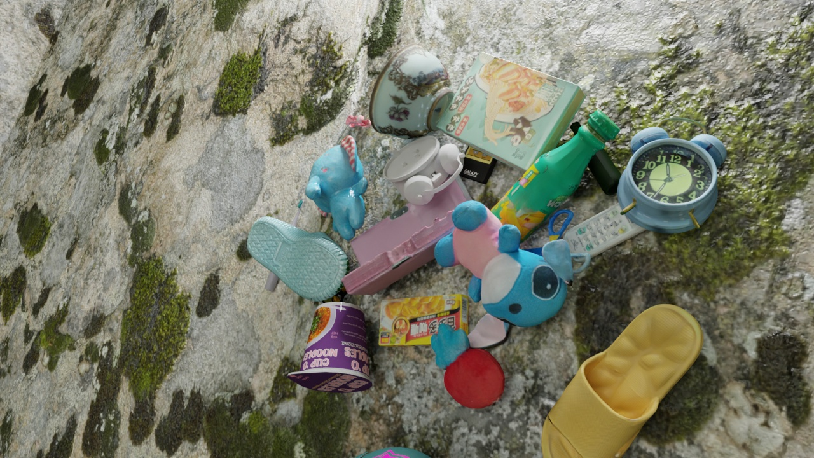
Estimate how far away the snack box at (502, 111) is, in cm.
90.5
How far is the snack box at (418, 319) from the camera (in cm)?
91.5
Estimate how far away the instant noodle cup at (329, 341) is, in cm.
94.7
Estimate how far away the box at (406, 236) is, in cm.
93.2
